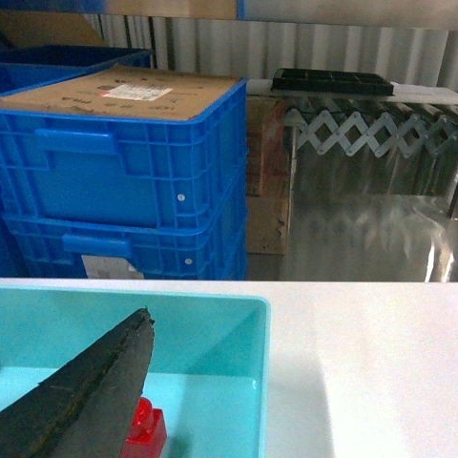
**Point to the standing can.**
not in view

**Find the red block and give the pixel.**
column 147, row 430

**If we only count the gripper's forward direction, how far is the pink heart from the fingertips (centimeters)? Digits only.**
not found

